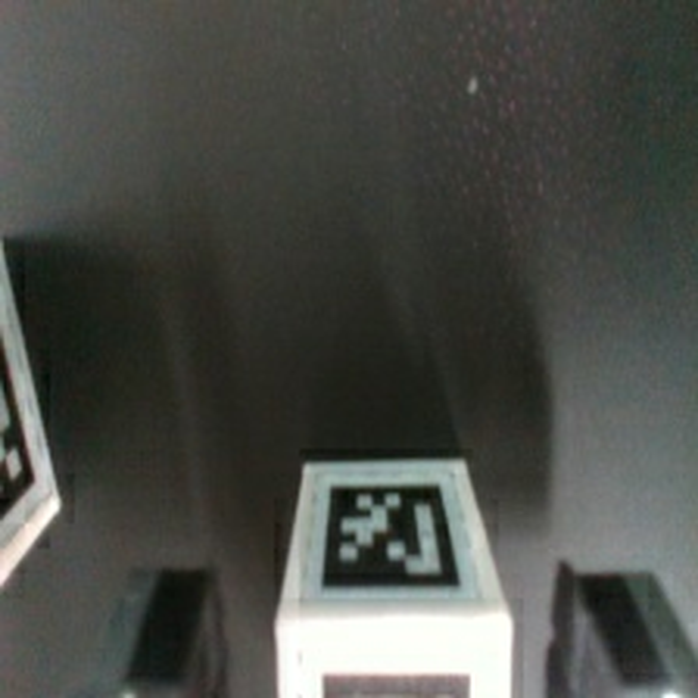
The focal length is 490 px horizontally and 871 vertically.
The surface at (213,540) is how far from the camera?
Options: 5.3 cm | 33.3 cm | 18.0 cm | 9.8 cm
9.8 cm
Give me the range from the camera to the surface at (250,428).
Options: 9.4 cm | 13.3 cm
9.4 cm
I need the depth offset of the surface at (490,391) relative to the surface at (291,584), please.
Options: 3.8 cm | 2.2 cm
2.2 cm
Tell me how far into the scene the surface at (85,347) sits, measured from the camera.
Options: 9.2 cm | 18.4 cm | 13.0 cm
9.2 cm
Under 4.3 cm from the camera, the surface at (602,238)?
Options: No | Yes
No
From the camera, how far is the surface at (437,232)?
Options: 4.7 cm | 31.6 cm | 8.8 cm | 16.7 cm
8.8 cm
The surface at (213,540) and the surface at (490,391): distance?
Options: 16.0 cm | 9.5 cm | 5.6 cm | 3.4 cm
5.6 cm
